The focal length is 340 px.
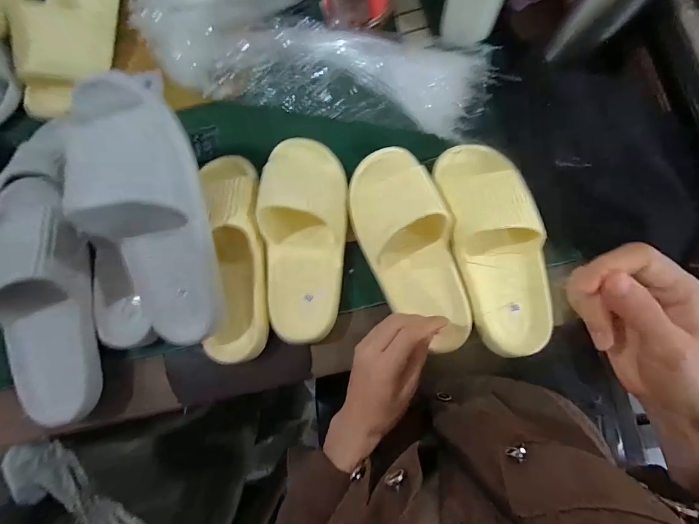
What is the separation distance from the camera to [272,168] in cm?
41.0

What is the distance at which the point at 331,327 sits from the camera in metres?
0.40

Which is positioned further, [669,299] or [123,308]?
[123,308]

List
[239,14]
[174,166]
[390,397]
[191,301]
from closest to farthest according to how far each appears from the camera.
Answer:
1. [390,397]
2. [174,166]
3. [191,301]
4. [239,14]

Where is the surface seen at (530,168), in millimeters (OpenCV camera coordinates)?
(207, -107, 382)

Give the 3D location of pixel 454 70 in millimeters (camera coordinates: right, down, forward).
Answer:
(134, -244, 428)

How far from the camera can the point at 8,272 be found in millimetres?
431

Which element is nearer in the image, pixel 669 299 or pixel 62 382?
pixel 669 299

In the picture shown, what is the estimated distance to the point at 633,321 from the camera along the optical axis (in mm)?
199

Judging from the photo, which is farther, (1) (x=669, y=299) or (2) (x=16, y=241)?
(2) (x=16, y=241)

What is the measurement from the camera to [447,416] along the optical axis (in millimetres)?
368

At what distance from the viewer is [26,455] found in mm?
435

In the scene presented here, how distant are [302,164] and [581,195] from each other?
1.044 ft

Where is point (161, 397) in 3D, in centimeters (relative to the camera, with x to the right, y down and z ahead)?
(-25.4, 18.3, 45.4)

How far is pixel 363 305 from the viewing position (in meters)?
0.42

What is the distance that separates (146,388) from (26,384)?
119mm

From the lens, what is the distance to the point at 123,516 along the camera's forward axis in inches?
16.24

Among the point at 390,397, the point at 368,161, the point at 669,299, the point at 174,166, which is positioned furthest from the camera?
the point at 368,161

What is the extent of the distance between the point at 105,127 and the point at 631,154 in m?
0.52

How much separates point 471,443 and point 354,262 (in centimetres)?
22.8

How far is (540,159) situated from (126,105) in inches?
17.17

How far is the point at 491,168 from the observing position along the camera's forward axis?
1.298 feet

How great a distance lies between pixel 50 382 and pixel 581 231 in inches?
24.57
